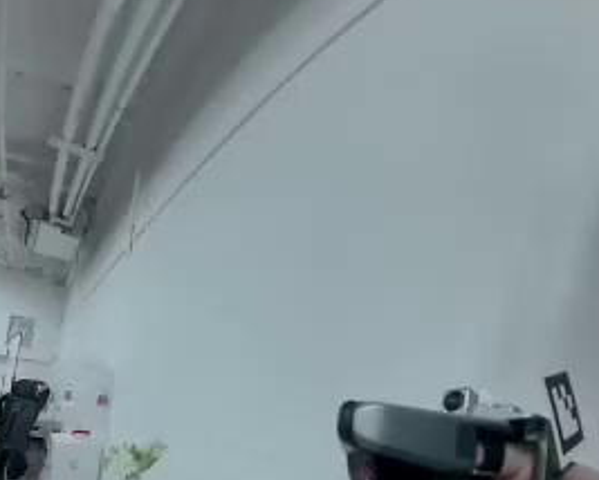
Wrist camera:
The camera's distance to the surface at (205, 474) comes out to 79 centimeters.
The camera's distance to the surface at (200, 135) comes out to 162 centimeters.
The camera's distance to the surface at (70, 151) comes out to 203 centimeters.
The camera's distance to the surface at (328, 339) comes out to 70 centimeters.
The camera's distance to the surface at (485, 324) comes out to 50 centimeters.
